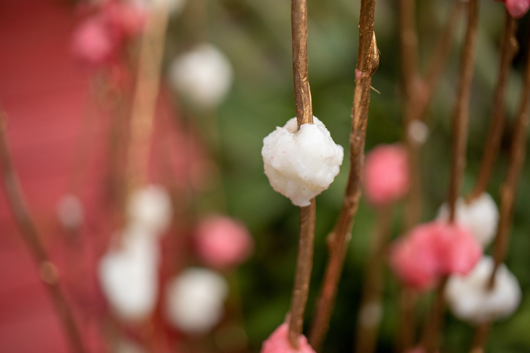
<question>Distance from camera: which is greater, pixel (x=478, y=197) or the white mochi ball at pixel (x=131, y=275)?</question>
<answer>the white mochi ball at pixel (x=131, y=275)</answer>
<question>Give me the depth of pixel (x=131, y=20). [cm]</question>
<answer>Around 19.2 cm.</answer>
